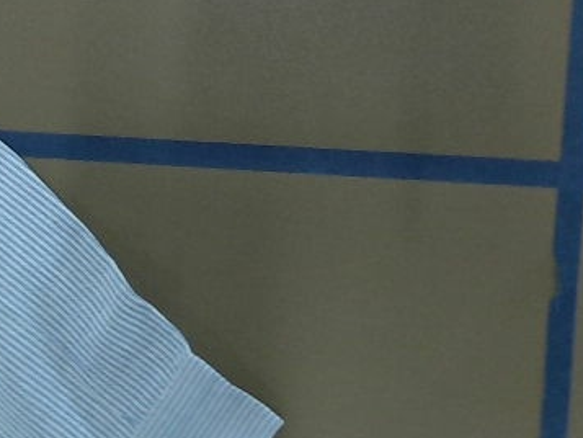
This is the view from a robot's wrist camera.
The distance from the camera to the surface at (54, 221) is 287 millimeters.
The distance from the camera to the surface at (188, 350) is 283 millimeters.
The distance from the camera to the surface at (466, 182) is 293 millimeters.
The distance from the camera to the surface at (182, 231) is 290 millimeters.
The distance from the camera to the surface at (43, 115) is 291 millimeters.
